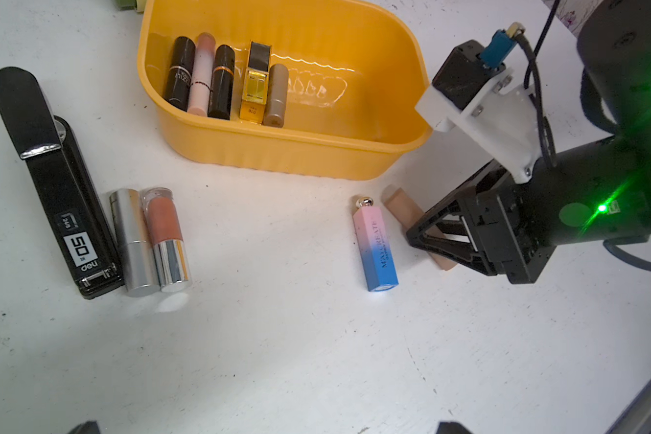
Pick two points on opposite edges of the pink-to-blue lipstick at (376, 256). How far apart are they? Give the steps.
Actual size ~ 8.2 cm
Edges: (363, 197), (384, 290)
Apparent size = sqrt((384 - 363)**2 + (290 - 197)**2) = 95 px
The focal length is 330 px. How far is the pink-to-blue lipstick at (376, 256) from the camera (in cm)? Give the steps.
Depth = focal length * actual size / apparent size = 330 * 8.2 / 95 = 28.5 cm
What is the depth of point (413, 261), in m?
0.31
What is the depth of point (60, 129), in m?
0.27
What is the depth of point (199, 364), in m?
0.24
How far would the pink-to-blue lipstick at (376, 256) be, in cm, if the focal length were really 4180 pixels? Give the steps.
Depth = focal length * actual size / apparent size = 4180 * 8.2 / 95 = 360.8 cm
